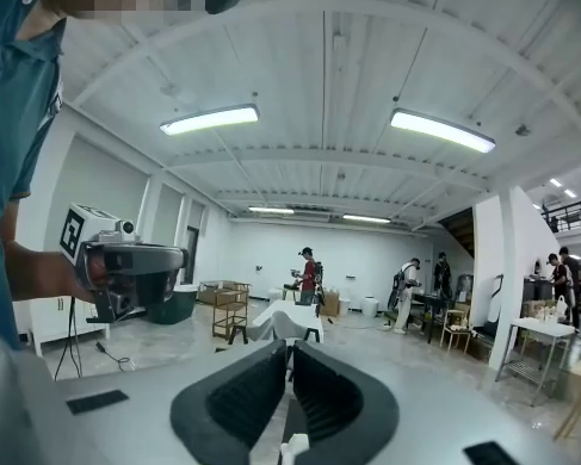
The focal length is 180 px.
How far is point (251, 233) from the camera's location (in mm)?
5204

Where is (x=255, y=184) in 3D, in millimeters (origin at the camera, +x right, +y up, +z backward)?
(-778, 1103, -4004)

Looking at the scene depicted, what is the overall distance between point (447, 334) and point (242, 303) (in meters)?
4.05

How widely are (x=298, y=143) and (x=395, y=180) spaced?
1.91 meters

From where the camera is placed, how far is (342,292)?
4.91 metres

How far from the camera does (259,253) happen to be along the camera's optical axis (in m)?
5.15

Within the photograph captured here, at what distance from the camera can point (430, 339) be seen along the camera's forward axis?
2.52 metres

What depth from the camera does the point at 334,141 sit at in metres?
2.34

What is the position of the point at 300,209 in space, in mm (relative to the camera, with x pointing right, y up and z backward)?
(260, 641, -4905)

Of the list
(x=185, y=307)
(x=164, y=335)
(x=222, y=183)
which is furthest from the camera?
(x=222, y=183)

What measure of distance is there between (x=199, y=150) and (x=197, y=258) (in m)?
2.80

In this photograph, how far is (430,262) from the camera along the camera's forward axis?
4629 mm

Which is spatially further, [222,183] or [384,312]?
[384,312]

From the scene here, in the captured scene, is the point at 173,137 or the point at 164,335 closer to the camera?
the point at 164,335

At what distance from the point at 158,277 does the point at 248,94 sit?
84.38 inches

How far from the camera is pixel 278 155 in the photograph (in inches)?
103.61

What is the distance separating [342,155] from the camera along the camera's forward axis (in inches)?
98.24

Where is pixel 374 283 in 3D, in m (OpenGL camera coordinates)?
(2.464, -1.450, -4.829)

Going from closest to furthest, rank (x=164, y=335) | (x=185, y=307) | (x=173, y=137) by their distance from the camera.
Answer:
(x=164, y=335) < (x=173, y=137) < (x=185, y=307)

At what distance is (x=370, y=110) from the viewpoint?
66.60 inches

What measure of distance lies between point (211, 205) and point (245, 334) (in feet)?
14.03

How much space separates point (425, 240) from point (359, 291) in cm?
256.0
